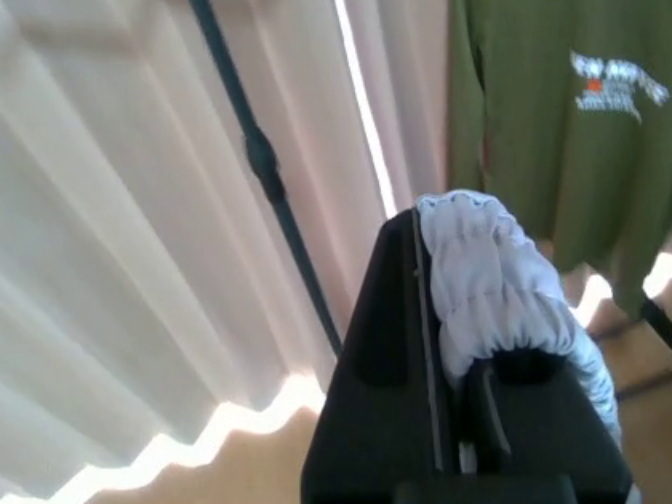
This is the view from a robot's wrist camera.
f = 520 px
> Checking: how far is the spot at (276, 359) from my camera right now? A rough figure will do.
1236 millimetres.
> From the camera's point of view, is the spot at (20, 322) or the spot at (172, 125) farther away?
The spot at (20, 322).
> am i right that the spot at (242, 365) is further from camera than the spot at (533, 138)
Yes.
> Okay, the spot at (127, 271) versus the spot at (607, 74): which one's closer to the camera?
The spot at (607, 74).
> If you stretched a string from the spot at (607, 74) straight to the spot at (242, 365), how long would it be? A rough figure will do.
886 millimetres.
